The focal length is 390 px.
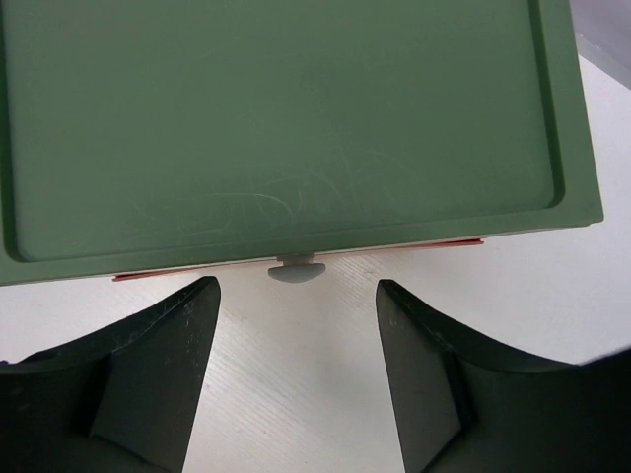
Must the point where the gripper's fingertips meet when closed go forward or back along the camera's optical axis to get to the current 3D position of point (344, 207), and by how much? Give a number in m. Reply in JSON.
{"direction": "back", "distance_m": 0.039}

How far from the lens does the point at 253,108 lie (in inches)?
4.47

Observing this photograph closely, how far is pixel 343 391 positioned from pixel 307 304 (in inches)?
3.08

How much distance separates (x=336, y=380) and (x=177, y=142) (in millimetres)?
258

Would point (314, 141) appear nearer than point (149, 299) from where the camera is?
Yes

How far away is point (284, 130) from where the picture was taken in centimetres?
11.3

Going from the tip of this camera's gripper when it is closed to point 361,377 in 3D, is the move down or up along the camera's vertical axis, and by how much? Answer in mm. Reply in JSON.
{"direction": "down", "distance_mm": 95}

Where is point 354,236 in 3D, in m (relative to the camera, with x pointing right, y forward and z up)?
(0.012, 0.109, 0.002)

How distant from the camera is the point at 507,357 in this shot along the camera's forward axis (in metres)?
0.073

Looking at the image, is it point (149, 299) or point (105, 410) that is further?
point (149, 299)

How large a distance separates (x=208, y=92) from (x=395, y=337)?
0.093 m

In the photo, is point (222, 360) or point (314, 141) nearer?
point (314, 141)

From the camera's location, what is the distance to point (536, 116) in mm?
113

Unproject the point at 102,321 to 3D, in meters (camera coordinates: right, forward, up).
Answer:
(-0.176, 0.322, -0.067)

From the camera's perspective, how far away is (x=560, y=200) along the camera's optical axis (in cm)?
10.9

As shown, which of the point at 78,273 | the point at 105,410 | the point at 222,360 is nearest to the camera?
the point at 105,410

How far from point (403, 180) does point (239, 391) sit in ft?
0.869

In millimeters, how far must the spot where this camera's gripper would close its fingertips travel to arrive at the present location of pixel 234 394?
209

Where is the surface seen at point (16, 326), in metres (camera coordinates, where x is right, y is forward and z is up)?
(-0.249, 0.321, -0.071)

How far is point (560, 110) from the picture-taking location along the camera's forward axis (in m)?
0.113

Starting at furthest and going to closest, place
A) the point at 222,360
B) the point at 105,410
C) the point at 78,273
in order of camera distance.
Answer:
the point at 222,360 → the point at 78,273 → the point at 105,410

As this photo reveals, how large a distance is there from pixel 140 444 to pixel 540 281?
0.335 metres

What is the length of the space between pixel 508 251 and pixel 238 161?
0.288 meters

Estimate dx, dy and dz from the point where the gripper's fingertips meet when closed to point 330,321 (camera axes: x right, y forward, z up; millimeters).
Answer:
(21, 173, -49)

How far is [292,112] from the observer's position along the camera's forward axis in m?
0.113

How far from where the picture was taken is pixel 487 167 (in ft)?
0.366

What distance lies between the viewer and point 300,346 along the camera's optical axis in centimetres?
32.0
